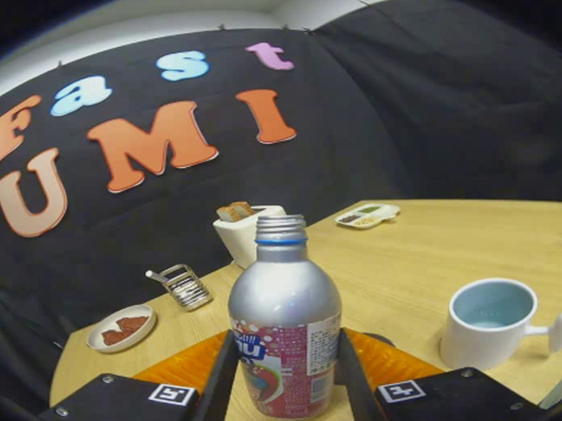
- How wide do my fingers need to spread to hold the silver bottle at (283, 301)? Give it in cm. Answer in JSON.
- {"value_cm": 5.4}
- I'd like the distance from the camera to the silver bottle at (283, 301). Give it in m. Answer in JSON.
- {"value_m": 0.116}
